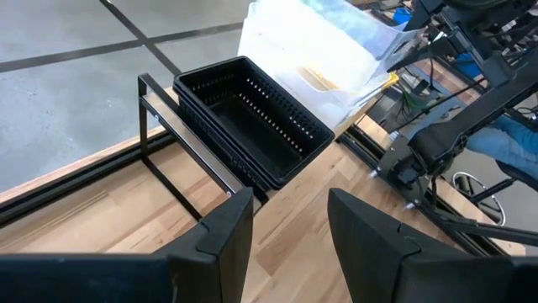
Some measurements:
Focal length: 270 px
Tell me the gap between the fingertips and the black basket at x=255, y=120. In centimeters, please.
About 25.9 cm from the black basket at x=255, y=120.
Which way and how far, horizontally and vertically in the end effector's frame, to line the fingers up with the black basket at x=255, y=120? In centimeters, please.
The gripper should go 3.2 cm left and 2.6 cm down.
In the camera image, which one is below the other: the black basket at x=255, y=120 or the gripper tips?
In the camera image, the gripper tips are below the black basket at x=255, y=120.
